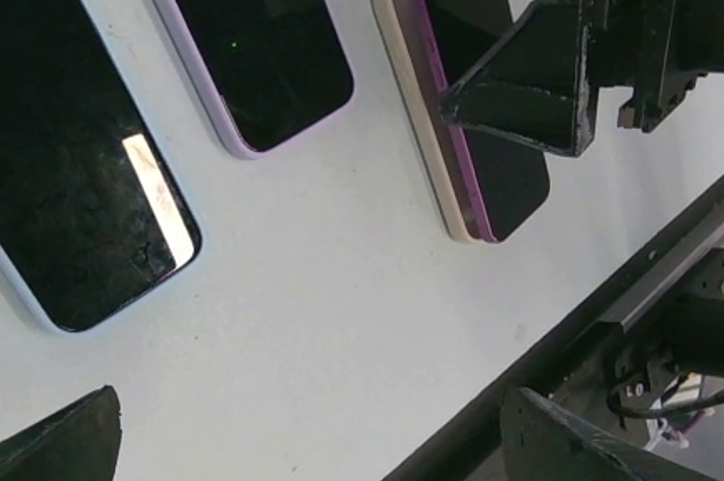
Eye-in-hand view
Straight-line range from the fingertips to the purple phone seen at column 463, row 4: 27.5 centimetres.
